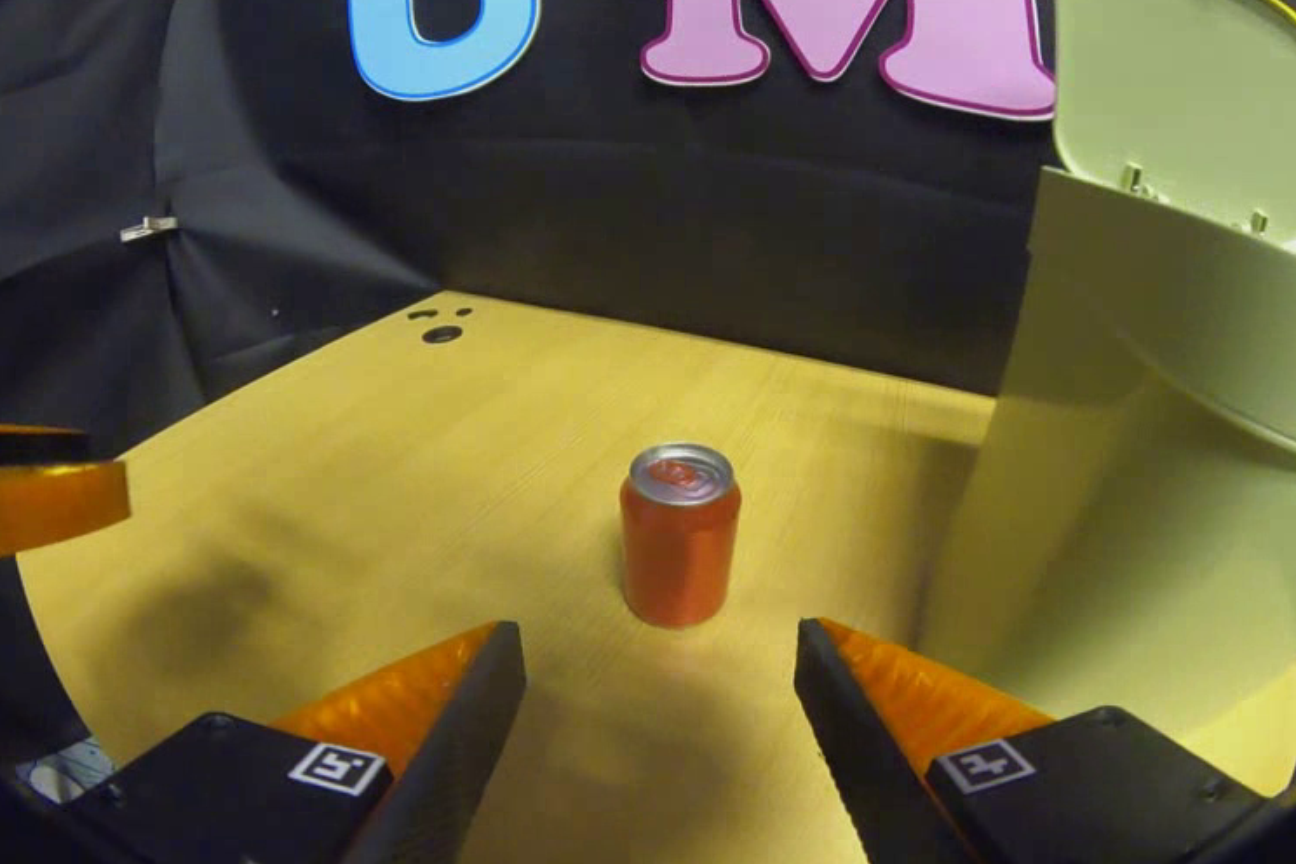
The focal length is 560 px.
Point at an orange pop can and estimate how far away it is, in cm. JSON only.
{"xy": [676, 495], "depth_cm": 27.1}
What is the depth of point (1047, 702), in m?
0.152
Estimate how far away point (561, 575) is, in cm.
35.5
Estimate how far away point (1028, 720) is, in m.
0.073
